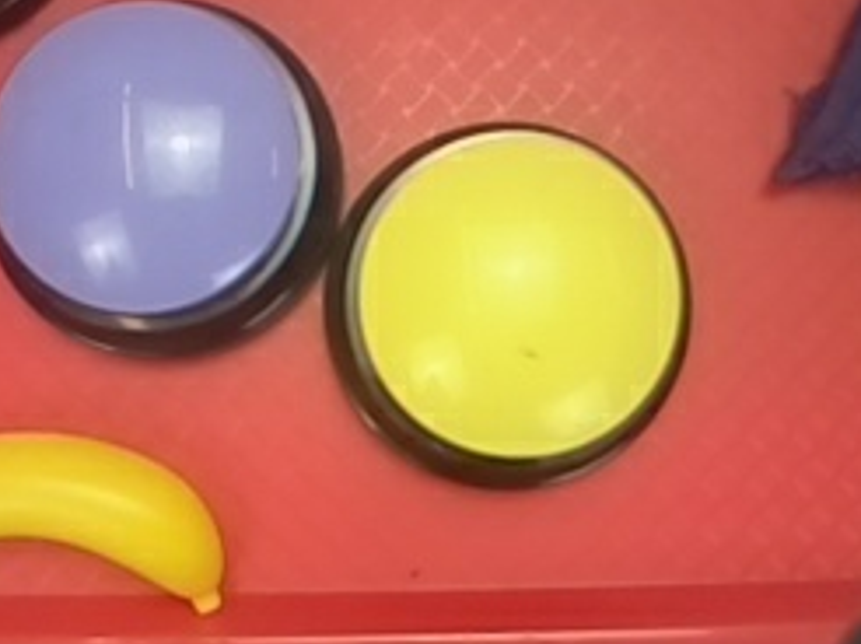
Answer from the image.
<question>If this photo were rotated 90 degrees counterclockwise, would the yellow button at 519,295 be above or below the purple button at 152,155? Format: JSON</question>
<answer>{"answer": "above"}</answer>
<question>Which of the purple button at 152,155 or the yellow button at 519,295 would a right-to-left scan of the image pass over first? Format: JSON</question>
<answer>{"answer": "the yellow button"}</answer>
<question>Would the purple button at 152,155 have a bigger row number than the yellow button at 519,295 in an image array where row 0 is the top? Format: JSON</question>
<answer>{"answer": "no"}</answer>
